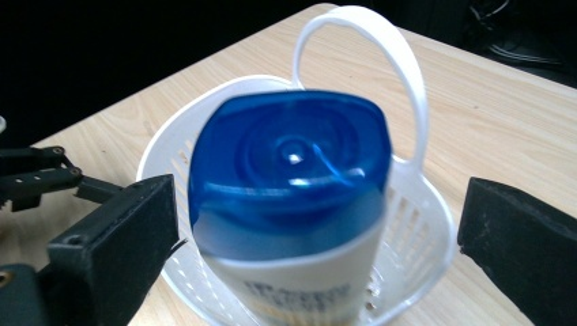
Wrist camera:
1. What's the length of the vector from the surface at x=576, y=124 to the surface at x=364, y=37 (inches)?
9.8 inches
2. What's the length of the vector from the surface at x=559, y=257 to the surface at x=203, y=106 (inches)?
6.9 inches
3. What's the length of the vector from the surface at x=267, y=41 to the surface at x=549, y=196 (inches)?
14.3 inches
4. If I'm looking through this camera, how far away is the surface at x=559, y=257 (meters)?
0.060 meters
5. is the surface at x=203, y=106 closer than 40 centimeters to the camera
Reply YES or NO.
YES
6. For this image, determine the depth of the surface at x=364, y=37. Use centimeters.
40.2 centimeters
